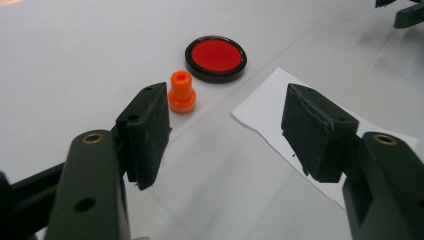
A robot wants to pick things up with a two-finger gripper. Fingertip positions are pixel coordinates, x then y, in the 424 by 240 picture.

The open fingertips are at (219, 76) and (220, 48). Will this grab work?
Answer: No

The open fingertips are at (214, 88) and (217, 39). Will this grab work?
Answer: Yes

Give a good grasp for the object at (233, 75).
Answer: [[175, 55], [254, 67]]

